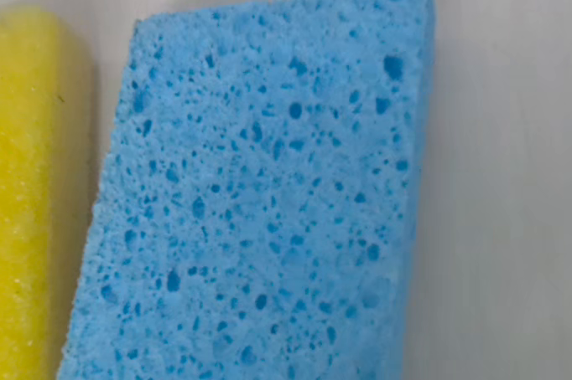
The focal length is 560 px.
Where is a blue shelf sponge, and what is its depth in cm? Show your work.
Position in the image: (241, 256)
Edges: (86, 247), (405, 316)
Size in the image = √((405 − 86)² + (316 − 247)²) = 326 px
Real size ≈ 7.6 cm
Distance = focal length × real size / size in the image = 560 × 7.6 / 326 = 13.1 cm
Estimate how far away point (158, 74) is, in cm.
13.8
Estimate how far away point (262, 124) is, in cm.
12.8
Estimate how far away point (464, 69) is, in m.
0.13
